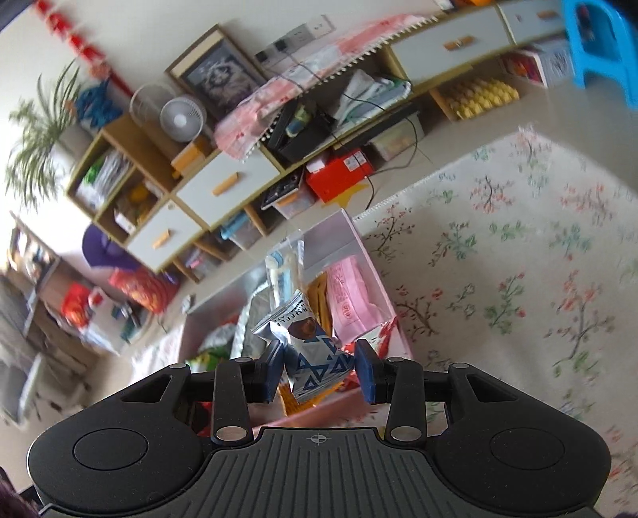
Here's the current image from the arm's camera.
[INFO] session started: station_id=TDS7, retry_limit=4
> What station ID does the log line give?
The station ID is TDS7.
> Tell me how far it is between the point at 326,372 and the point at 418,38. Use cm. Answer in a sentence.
My estimate is 102.3 cm.
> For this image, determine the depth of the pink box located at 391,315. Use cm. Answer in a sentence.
I'd say 20.2 cm.
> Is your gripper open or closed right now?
Partly closed, around a packet
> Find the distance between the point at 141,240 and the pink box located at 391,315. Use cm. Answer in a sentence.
I'd say 124.0 cm.
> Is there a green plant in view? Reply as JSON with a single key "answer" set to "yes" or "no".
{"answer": "yes"}
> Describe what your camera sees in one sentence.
A black two-fingered gripper is over a pink box of packaged items on a flower-patterned surface, with a long low cabinet, a fan, a framed picture and a blue stool in the room behind.
